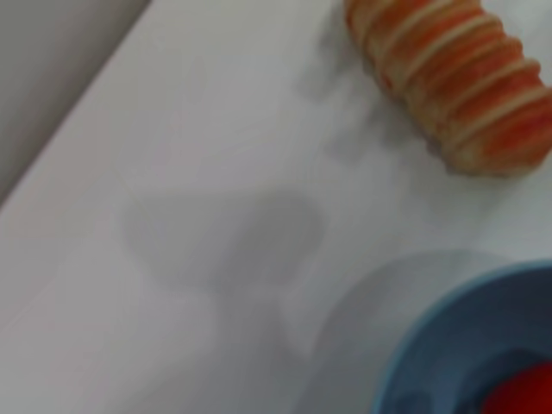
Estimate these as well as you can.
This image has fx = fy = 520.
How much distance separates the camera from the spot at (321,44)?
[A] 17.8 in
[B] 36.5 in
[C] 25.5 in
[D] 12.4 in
D
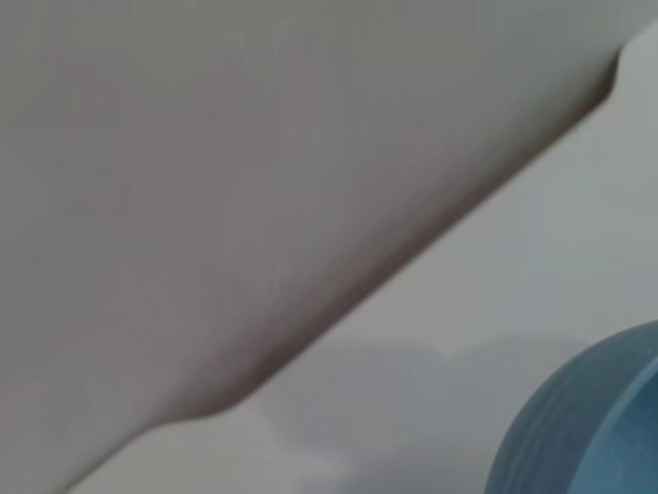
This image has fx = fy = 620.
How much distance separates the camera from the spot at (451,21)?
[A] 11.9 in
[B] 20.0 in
A
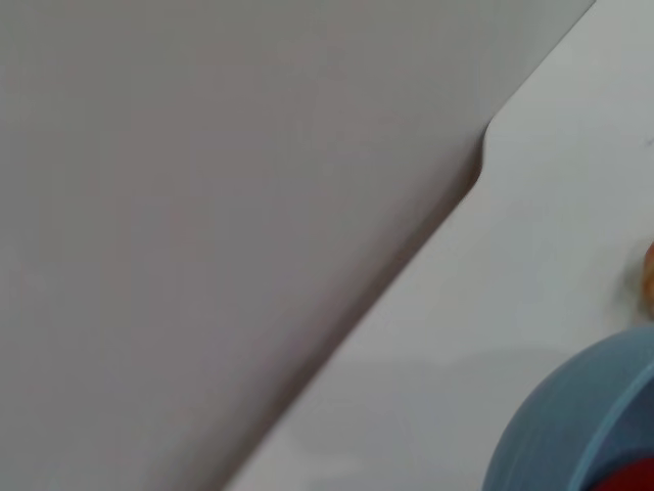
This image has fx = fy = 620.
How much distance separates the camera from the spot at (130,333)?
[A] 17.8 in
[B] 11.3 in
B
